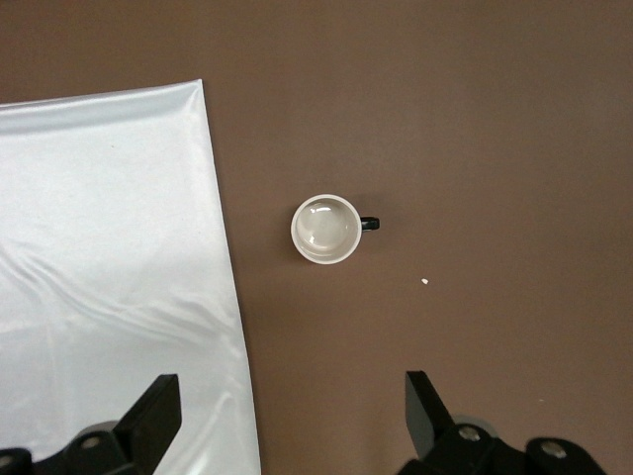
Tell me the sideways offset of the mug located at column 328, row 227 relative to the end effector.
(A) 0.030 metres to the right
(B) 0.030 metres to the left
(A) 0.030 metres to the right
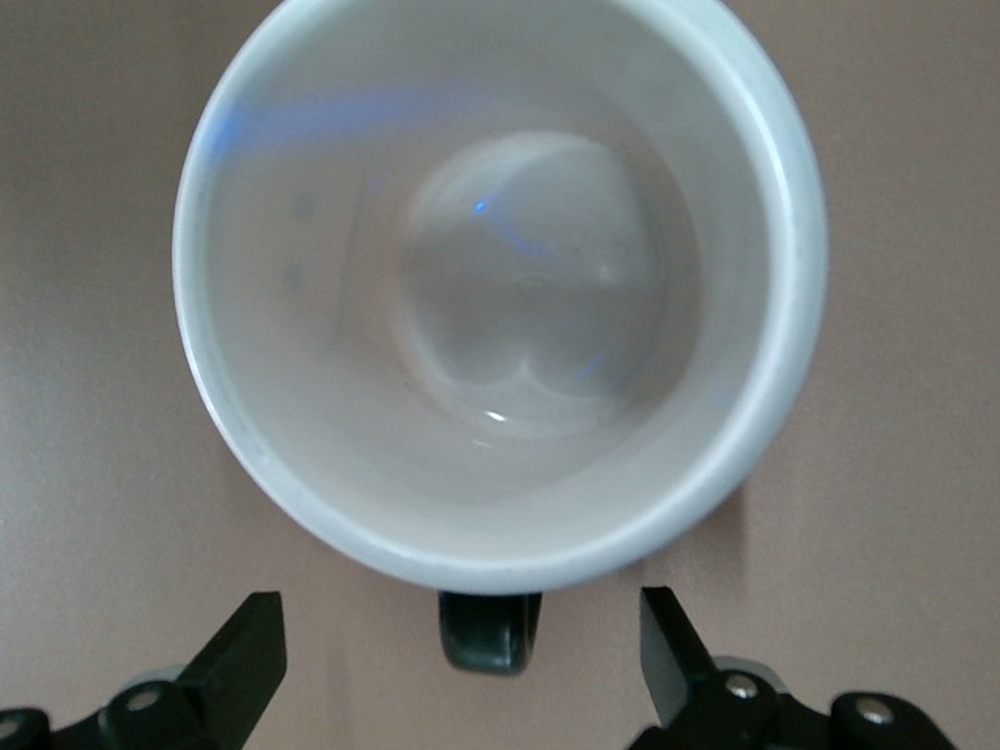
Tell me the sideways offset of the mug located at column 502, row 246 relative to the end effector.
0.011 metres to the right
